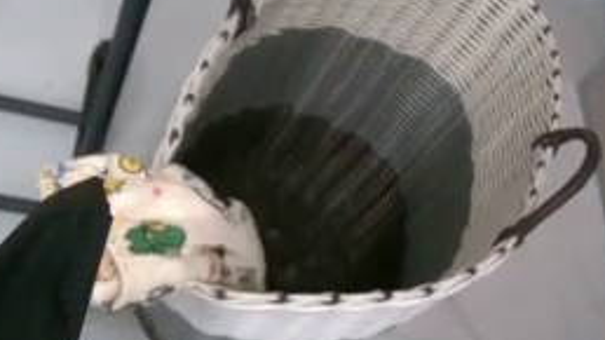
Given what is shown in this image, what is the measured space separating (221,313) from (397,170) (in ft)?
1.596

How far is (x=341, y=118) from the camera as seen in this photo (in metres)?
1.008

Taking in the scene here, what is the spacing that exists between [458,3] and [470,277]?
1.236ft

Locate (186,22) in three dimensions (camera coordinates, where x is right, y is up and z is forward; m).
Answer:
(-0.179, 0.227, 1.201)

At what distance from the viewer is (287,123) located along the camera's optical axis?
1019 millimetres

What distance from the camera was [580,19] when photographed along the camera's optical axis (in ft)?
5.356

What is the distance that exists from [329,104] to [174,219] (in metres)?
0.486

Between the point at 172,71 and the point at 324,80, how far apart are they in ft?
0.980

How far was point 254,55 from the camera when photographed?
2.784 feet

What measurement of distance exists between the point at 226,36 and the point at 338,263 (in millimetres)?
478

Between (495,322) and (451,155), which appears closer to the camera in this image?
(451,155)

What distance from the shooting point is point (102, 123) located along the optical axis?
35.66 inches

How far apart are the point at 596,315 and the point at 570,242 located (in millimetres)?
133

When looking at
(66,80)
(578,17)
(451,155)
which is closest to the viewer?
(451,155)

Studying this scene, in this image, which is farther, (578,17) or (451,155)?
(578,17)

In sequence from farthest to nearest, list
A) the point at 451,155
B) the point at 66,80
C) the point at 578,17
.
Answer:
the point at 578,17
the point at 66,80
the point at 451,155

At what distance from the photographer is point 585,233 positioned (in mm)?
1326

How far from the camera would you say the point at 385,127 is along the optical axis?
1007 mm

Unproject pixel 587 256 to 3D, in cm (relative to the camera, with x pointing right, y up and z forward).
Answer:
(49.9, -15.2, 131.1)

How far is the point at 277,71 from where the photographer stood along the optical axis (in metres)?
0.915

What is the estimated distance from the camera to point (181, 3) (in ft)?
3.981

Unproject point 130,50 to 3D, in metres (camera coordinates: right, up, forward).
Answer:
(-0.177, 0.122, 0.801)
